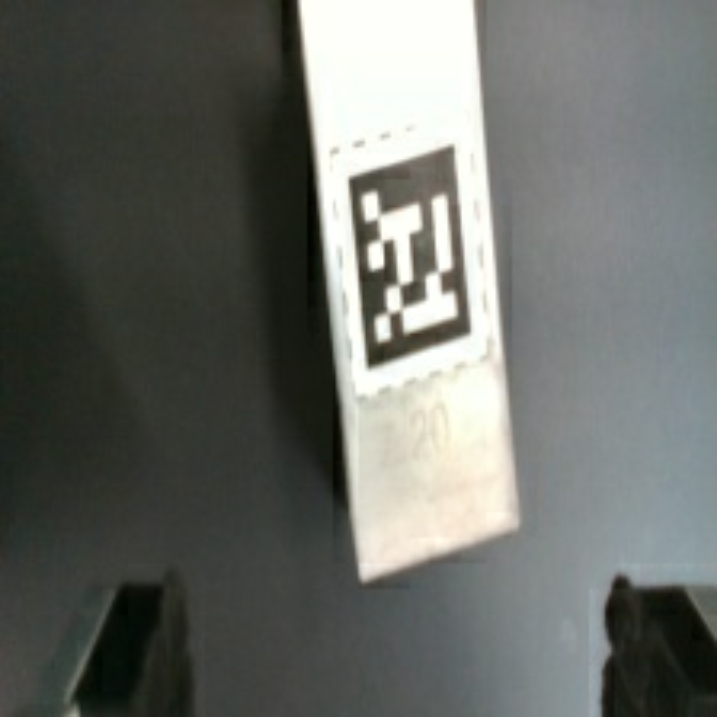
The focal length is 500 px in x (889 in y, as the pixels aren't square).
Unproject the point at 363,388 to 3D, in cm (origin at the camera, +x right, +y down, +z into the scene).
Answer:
(0.0, 0.4, 9.2)

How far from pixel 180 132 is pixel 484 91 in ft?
0.240

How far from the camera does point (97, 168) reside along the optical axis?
0.382 feet

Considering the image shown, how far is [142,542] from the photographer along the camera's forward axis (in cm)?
11.8

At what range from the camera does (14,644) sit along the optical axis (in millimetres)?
115

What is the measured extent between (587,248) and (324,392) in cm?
6.9

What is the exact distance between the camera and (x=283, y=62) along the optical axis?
0.120 metres

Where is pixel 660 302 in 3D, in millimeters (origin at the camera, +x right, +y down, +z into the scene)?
(76, -7, 129)

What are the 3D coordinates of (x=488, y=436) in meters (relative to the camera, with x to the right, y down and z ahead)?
(0.023, 0.009, 0.094)

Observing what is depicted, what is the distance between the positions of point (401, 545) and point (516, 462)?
4.5 cm

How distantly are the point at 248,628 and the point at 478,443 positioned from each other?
6.1cm

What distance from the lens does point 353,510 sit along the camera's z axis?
0.303 feet

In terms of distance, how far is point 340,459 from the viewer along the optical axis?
0.400ft

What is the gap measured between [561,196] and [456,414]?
5.4 centimetres

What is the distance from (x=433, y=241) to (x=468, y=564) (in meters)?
0.054

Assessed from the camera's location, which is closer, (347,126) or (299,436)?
(347,126)

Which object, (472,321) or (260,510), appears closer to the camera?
(472,321)

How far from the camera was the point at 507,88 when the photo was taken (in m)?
0.125

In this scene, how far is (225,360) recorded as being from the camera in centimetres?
11.9

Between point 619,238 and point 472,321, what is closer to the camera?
point 472,321

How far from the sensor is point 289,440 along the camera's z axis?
0.121 meters
